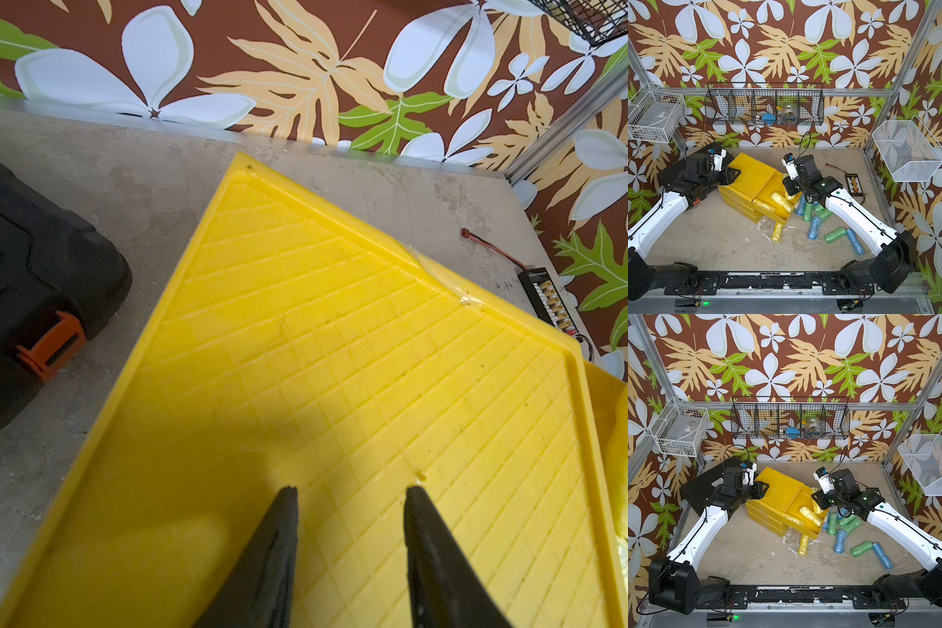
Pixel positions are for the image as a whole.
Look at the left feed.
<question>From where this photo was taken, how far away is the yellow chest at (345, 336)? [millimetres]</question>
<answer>about 127 millimetres</answer>
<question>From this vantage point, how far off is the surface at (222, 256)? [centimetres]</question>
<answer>about 12.1 centimetres</answer>
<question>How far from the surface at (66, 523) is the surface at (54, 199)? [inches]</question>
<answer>about 13.4 inches</answer>
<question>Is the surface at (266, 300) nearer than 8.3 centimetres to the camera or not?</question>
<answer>nope</answer>
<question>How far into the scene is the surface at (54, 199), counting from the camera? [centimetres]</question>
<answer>about 33.9 centimetres</answer>
